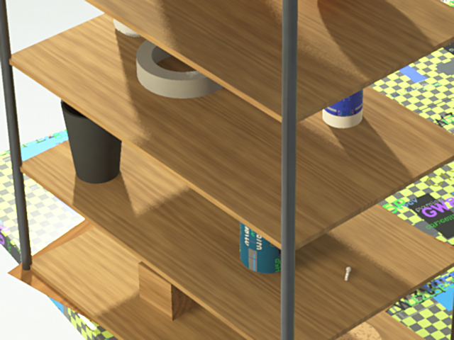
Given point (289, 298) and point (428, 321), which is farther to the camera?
point (428, 321)

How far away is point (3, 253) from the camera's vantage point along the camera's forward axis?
132.01 inches

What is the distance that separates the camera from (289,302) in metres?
1.808

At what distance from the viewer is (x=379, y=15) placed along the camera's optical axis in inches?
72.45

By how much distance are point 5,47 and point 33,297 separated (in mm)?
1248

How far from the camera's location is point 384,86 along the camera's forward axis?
259.3 centimetres

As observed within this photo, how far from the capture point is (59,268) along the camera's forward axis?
7.378 ft

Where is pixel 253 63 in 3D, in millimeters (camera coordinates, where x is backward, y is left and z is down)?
(-1768, -27, -106)

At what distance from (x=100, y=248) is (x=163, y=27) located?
52.7 centimetres

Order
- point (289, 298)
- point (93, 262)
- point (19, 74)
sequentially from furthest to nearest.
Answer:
1. point (19, 74)
2. point (93, 262)
3. point (289, 298)

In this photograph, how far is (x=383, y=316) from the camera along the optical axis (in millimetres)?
2165

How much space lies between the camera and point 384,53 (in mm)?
1780

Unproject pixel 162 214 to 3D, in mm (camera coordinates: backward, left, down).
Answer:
(-2080, 76, 53)

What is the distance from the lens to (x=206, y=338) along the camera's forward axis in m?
2.136

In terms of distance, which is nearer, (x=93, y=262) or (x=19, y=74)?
(x=93, y=262)

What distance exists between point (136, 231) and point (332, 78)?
40.7 cm

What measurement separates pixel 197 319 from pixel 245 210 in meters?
0.368

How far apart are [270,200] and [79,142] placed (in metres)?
0.339

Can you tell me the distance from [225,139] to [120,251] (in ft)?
1.291

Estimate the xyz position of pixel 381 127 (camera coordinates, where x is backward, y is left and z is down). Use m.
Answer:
(-1.948, -0.170, -0.047)

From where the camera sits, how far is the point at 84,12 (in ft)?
13.344

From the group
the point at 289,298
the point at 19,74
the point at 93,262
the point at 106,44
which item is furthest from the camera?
the point at 19,74
